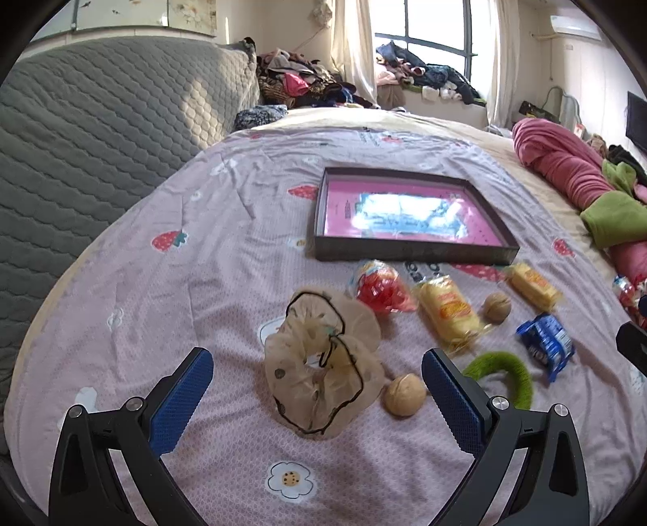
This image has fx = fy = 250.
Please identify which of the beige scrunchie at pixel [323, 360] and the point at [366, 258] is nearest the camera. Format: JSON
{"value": "beige scrunchie at pixel [323, 360]"}

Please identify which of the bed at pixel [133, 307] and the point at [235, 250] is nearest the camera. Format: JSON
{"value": "bed at pixel [133, 307]"}

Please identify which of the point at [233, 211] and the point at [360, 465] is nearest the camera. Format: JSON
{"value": "point at [360, 465]"}

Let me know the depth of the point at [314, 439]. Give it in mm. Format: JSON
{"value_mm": 155}

